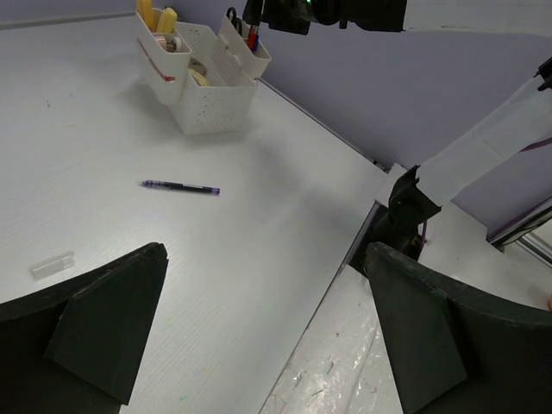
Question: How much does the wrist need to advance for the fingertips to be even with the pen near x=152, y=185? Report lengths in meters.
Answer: 0.259 m along the approach axis.

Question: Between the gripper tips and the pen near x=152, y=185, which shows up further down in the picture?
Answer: The gripper tips are further down in the picture.

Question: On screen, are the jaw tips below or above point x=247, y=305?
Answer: The jaw tips appear above point x=247, y=305 in the photo.

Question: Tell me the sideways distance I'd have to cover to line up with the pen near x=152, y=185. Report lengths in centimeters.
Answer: Best guess: 17.8 cm left.

